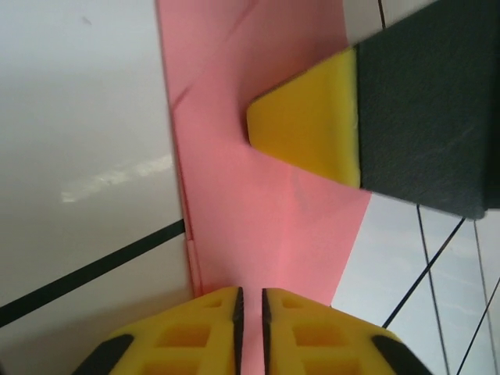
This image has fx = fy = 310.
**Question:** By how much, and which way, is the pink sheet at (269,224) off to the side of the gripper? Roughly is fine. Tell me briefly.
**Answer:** Estimate: 6 millimeters to the right.

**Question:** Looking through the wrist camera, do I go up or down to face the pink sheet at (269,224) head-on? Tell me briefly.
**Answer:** Go up.

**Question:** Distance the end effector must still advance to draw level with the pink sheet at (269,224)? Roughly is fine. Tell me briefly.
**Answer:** Approximately 26 millimeters.

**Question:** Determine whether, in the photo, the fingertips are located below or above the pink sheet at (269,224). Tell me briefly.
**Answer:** The fingertips appear below the pink sheet at (269,224) in the photo.

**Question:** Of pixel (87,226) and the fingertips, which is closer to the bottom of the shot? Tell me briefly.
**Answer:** The fingertips are closer to the bottom edge than pixel (87,226).

